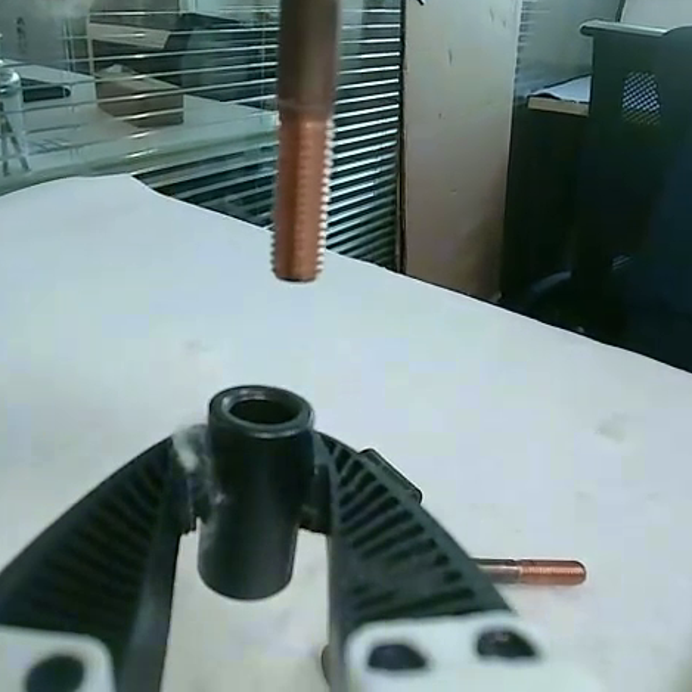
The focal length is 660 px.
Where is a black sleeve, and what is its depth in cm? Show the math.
Location: (257, 502)
Edge pixels: (223, 595), (272, 386)
Span in the image = √((272 - 223)² + (595 - 386)²) = 215 px
True span ≈ 4.0 cm
Distance = focal length × true span / span in the image = 660 × 4.0 / 215 = 12.3 cm
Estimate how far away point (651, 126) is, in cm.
48.8
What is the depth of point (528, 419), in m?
0.368
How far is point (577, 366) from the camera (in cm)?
41.7
